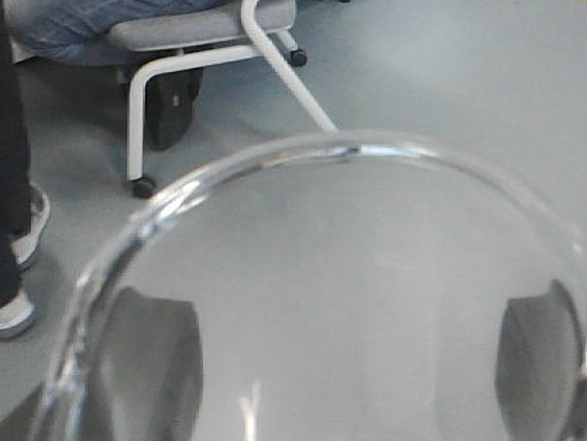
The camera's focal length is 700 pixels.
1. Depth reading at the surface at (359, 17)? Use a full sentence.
The distance from the camera to the surface at (359, 17) is 2.32m.
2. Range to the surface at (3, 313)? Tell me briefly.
The surface at (3, 313) is at a depth of 1.40m.
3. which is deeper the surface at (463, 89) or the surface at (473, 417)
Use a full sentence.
Between the surface at (463, 89) and the surface at (473, 417), the one lying at greater depth is the surface at (463, 89).
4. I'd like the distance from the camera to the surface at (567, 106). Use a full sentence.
Along the camera's viewing axis, the surface at (567, 106) is 1.88m out.
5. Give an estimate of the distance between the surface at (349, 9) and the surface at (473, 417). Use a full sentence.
The Euclidean distance from the surface at (349, 9) to the surface at (473, 417) measures 2.40m.
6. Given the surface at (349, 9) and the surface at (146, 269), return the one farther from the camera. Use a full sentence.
Looking at the surface at (349, 9) and the surface at (146, 269), the one further back is the surface at (349, 9).
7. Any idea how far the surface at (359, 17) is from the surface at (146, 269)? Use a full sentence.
The distance of the surface at (359, 17) from the surface at (146, 269) is about 2.34m.
